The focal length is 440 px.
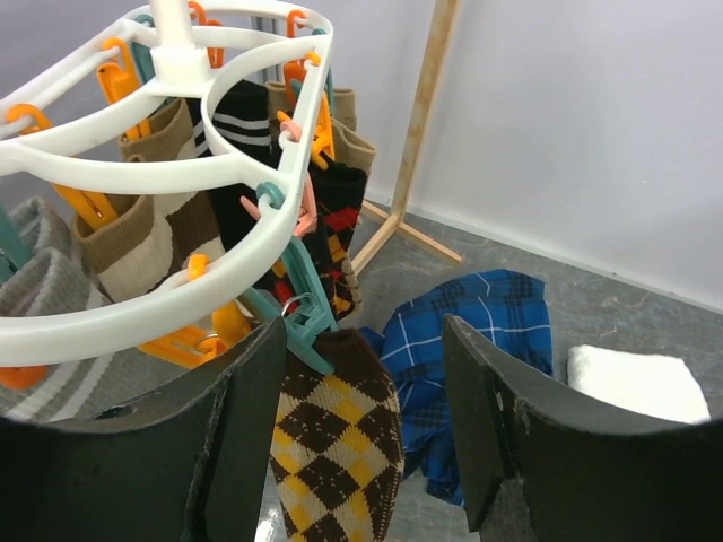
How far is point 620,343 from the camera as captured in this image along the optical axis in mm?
735

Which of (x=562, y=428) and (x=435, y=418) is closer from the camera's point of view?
(x=562, y=428)

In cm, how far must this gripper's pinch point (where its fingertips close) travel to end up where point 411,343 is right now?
43.1

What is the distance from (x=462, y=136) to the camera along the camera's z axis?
0.704 metres

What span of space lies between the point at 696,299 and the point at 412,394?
1.912ft

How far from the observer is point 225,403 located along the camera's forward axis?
88mm

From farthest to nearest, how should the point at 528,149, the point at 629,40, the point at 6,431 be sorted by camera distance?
the point at 528,149 → the point at 629,40 → the point at 6,431

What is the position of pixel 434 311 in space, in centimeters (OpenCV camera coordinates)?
(8.6, 5.0, 57.2)

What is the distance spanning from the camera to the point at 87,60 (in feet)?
0.711

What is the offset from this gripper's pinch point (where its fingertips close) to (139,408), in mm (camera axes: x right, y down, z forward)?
(-38, 5, -73)

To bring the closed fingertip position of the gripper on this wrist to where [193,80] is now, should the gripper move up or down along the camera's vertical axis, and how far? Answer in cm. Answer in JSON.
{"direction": "up", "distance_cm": 10.5}

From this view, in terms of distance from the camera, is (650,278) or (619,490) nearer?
(619,490)

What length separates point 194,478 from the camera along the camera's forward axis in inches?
2.84

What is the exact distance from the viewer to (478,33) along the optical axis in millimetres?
574

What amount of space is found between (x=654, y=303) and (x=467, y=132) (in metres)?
0.461

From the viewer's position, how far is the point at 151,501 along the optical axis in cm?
6.0

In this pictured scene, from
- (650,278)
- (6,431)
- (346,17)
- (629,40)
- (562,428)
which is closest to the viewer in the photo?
(6,431)

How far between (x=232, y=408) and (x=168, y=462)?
0.029m

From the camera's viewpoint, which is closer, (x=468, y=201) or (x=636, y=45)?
(x=636, y=45)

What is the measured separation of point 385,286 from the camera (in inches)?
29.49

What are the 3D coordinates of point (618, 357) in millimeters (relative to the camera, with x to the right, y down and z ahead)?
(384, 130, 673)

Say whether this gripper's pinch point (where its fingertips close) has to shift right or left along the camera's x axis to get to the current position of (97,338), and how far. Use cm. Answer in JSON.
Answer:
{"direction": "left", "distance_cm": 6.9}

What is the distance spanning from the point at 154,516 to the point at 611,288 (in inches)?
34.28

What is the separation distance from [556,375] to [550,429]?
0.699 m

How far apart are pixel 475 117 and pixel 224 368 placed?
2.159ft

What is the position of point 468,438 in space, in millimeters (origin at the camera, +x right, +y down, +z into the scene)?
(26, 43, 113)

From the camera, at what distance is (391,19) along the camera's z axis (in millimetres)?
600
